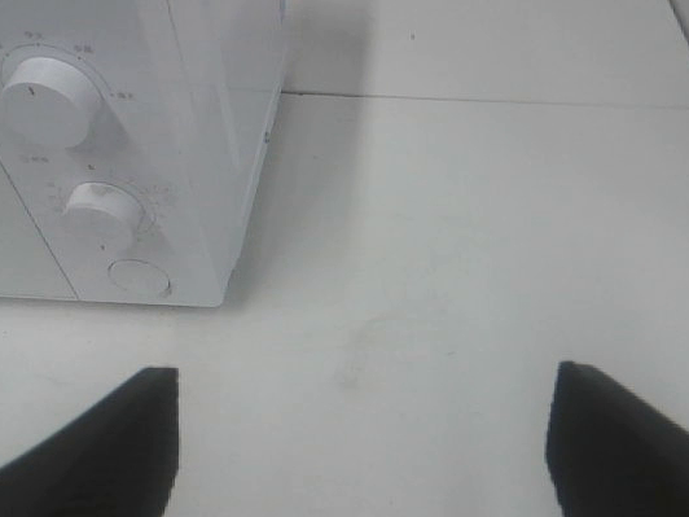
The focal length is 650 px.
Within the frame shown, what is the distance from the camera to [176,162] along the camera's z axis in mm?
318

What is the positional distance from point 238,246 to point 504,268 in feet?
0.606

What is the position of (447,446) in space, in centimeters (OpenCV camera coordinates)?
(5.9, 10.7, 37.1)

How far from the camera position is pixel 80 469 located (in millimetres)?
84

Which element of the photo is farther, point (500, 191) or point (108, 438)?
point (500, 191)

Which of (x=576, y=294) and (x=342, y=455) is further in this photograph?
(x=576, y=294)

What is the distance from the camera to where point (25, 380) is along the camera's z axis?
406 millimetres

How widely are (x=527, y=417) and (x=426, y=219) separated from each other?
166 millimetres

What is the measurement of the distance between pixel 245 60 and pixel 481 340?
24.1 centimetres

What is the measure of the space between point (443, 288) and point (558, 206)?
0.122 metres

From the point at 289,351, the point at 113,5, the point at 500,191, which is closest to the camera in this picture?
the point at 113,5

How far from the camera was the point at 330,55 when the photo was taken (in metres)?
0.616

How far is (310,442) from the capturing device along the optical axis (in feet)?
1.228

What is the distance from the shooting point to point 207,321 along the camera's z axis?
1.405 feet

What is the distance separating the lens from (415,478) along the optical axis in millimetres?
359

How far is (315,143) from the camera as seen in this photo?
0.537m

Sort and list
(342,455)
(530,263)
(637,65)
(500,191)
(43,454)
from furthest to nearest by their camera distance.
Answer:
(637,65)
(500,191)
(530,263)
(342,455)
(43,454)

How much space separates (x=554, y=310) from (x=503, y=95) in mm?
231

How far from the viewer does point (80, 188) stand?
333 mm

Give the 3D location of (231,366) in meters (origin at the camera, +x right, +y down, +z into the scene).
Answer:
(-0.070, 0.067, 0.407)

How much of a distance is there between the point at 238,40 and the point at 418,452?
0.274 m

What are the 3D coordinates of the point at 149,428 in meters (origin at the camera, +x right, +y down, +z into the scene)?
(-0.031, 0.027, 0.105)

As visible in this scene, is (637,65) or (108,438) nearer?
(108,438)
